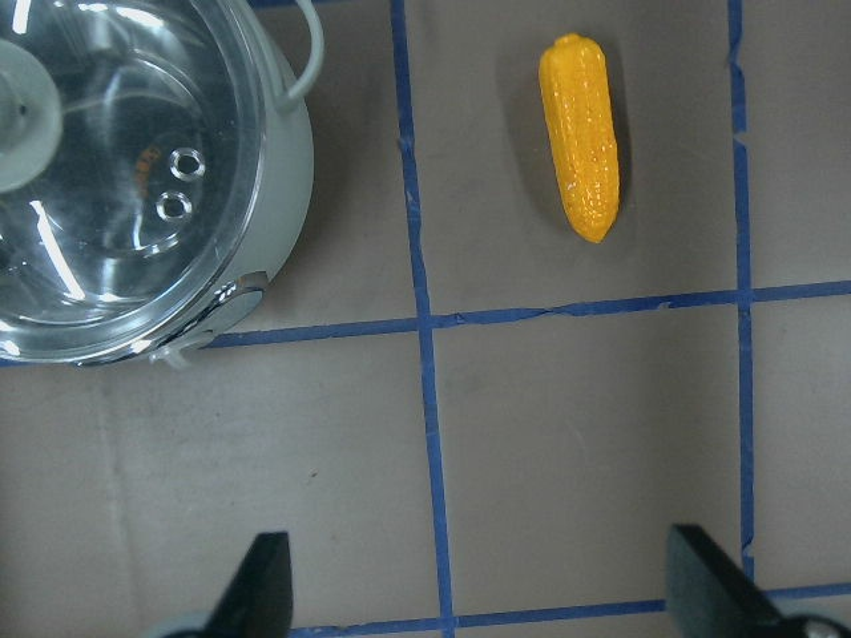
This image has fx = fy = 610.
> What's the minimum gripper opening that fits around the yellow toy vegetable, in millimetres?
41
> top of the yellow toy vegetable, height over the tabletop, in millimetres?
33
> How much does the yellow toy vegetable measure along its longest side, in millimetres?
139
